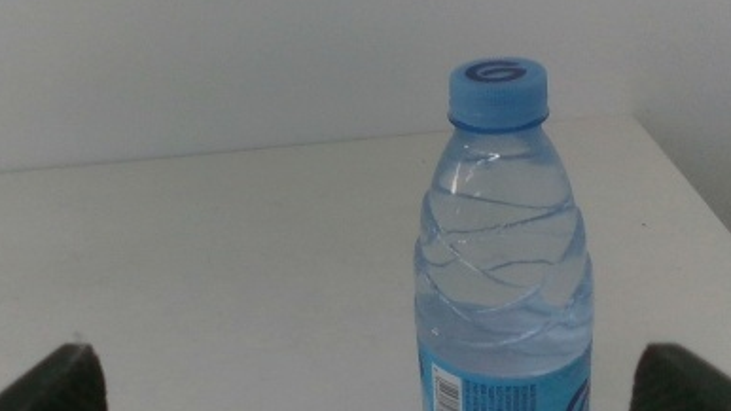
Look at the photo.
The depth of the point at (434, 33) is 608 mm.
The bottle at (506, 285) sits 283 mm from the camera.
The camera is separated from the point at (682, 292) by 439 mm.
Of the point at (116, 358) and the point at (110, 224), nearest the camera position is the point at (116, 358).
